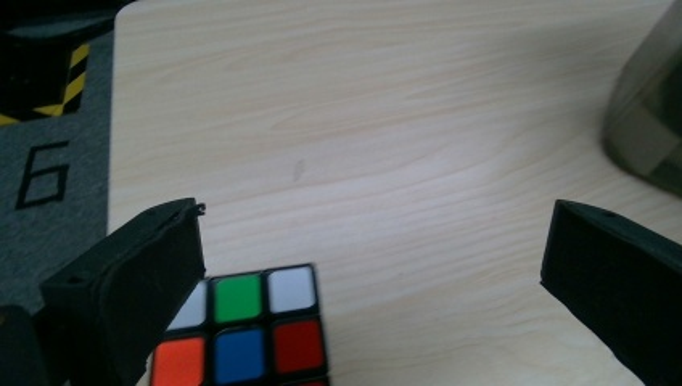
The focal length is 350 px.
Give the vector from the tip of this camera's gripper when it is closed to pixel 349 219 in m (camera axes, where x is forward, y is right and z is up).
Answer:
(0.090, -0.004, -0.008)

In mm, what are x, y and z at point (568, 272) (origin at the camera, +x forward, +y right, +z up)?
(82, 54, -19)

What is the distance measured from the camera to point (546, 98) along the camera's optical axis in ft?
0.867

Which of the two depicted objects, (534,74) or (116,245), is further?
(534,74)

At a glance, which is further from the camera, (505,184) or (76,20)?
(76,20)

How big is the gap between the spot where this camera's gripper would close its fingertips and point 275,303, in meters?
0.045

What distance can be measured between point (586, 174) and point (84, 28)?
1.548 metres

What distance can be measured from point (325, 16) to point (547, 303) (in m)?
0.277

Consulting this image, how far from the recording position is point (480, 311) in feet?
0.586

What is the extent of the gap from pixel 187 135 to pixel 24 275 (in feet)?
2.718

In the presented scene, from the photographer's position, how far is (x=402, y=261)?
0.191m

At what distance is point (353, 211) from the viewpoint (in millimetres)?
206

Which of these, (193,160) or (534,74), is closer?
(193,160)

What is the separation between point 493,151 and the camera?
9.22 inches

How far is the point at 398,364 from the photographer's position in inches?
6.45

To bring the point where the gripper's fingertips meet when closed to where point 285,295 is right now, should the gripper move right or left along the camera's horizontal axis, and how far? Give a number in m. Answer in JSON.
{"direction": "left", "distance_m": 0.029}

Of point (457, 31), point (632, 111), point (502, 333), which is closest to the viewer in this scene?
point (502, 333)

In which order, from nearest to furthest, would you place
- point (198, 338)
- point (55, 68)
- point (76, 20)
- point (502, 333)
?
point (198, 338), point (502, 333), point (55, 68), point (76, 20)

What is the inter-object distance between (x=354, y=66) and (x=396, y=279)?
171 mm

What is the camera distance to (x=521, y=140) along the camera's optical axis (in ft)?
0.791

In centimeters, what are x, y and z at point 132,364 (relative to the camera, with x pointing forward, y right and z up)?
(6.2, -3.7, -3.1)

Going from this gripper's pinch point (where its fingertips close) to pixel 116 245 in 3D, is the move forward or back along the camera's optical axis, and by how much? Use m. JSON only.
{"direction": "back", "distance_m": 0.047}

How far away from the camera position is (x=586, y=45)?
0.302m

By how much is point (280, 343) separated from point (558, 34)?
1.139ft

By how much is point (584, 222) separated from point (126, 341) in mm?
95

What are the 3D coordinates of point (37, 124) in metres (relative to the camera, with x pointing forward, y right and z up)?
(0.986, -0.863, 0.196)

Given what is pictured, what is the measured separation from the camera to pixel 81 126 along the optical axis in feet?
3.248
